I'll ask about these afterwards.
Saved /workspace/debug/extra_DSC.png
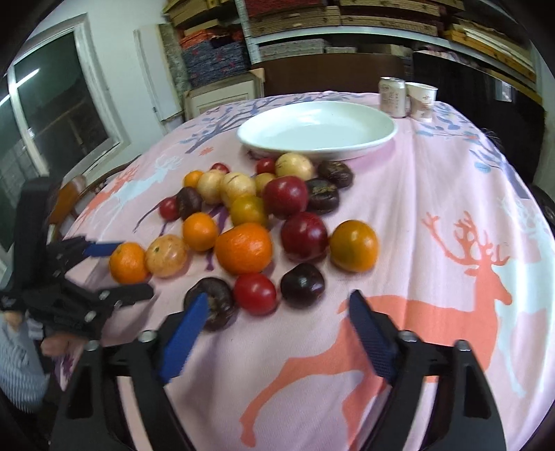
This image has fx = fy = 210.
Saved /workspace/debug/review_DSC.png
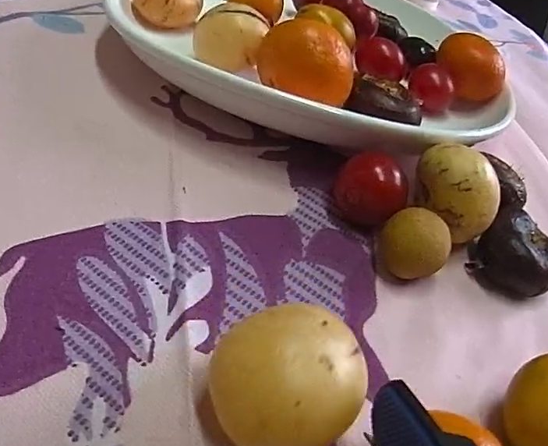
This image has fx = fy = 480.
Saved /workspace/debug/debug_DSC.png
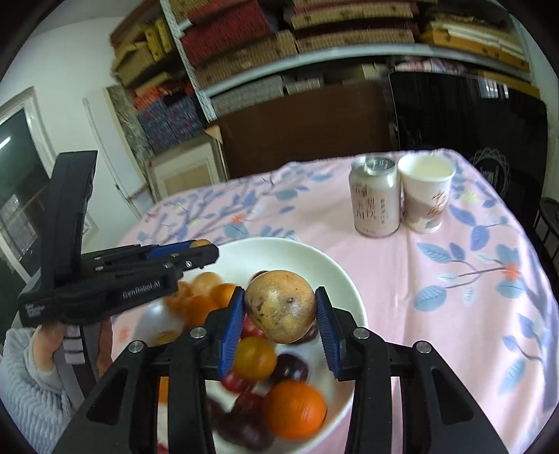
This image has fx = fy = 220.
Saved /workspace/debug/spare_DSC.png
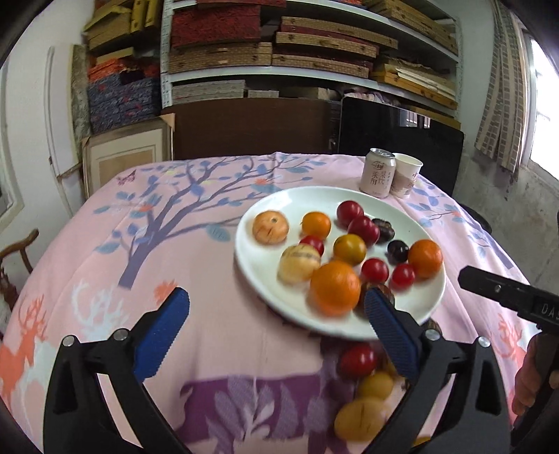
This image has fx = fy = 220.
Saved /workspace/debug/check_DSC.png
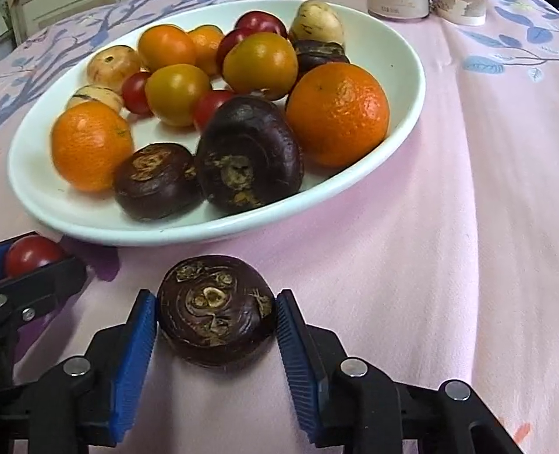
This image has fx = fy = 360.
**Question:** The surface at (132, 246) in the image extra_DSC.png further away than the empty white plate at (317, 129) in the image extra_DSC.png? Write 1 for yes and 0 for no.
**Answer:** 0

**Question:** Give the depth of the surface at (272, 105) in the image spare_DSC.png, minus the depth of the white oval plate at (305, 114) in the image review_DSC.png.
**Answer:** 772mm

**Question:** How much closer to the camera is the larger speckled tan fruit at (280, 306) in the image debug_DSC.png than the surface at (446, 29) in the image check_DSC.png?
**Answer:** 161mm

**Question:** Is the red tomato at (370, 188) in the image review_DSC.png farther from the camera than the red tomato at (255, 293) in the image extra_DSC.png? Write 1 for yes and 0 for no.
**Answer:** 1

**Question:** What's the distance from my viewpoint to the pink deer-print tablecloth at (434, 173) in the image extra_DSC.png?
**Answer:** 216mm

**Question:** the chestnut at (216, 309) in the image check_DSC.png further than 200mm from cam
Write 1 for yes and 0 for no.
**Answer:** 0

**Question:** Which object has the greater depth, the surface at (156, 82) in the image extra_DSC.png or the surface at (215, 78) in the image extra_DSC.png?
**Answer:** the surface at (215, 78) in the image extra_DSC.png

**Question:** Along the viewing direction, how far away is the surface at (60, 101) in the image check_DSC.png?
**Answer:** 222mm

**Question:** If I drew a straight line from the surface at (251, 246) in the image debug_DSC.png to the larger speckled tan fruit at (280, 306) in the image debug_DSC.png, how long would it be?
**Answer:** 171mm

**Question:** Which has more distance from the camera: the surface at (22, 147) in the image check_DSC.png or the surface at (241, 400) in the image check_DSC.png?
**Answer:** the surface at (22, 147) in the image check_DSC.png

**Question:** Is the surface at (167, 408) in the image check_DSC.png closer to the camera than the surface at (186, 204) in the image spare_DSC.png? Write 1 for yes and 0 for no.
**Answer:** 1

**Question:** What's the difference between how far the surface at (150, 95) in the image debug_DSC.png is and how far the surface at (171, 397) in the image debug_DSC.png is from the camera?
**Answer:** 970mm

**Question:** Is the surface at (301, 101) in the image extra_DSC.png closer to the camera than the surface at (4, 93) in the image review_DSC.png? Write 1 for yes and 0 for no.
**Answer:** 0

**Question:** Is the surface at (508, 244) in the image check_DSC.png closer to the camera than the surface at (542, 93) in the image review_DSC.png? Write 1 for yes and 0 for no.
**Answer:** 1

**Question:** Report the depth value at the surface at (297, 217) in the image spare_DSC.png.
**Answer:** 306mm

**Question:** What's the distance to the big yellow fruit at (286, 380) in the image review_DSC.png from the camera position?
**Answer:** 108mm

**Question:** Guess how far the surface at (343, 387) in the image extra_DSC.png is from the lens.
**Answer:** 101mm

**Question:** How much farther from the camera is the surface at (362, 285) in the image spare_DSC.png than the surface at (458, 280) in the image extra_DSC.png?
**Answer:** 66mm

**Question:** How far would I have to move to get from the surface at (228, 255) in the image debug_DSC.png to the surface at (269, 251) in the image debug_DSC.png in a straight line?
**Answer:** 57mm

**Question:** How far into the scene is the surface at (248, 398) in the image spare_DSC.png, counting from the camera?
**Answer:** 127mm

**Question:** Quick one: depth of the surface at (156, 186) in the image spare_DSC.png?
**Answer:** 394mm

